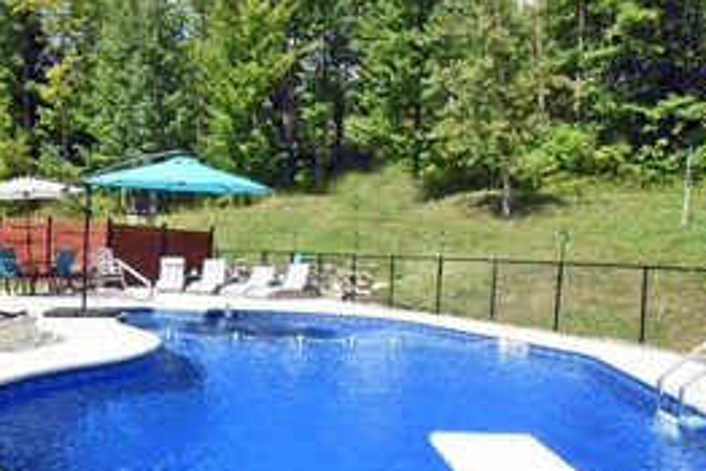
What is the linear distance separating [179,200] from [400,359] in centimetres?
2094

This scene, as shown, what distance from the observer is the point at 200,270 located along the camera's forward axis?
18614 millimetres

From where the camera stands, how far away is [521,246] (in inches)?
781

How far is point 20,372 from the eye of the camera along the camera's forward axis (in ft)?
22.6

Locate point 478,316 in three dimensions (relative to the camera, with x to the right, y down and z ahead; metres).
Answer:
(2.40, 1.62, 15.14)

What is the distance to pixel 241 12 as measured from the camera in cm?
2932

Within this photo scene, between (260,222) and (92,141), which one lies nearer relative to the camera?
(260,222)

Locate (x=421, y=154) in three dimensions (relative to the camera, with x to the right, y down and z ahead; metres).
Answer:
(2.24, -2.68, 26.54)

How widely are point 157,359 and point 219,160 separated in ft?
70.3

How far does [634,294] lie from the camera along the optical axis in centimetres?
1528

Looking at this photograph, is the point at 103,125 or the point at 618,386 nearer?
the point at 618,386

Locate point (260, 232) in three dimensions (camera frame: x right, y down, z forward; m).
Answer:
(-2.99, -0.04, 23.84)

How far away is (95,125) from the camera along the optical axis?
3131 cm

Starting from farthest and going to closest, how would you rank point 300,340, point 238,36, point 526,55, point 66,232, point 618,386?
1. point 238,36
2. point 526,55
3. point 66,232
4. point 300,340
5. point 618,386

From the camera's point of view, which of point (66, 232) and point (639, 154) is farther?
point (639, 154)

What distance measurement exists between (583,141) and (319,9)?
12218mm

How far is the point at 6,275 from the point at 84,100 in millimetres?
20726

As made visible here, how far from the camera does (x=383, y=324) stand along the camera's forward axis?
12917 millimetres

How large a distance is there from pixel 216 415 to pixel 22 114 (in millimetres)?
30780

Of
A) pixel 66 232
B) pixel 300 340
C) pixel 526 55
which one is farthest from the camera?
pixel 526 55

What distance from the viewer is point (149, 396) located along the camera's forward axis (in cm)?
763

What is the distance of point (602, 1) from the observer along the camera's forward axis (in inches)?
1065

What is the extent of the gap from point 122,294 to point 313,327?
4.12 metres
